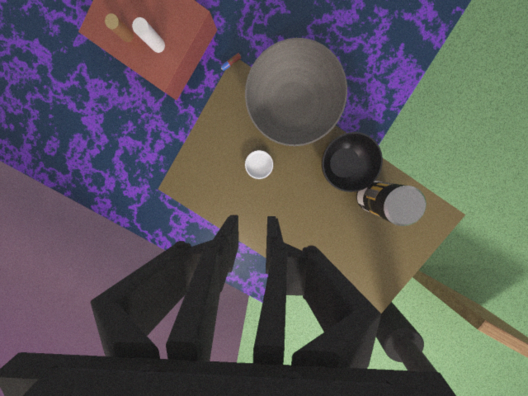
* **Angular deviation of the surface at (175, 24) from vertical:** 90°
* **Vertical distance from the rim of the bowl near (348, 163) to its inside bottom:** 4.2 cm
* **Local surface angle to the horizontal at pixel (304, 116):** 4°
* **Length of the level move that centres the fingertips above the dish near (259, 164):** 4.9 cm
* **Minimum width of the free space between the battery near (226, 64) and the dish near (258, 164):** 17.1 cm
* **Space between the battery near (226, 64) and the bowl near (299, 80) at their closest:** 5.6 cm
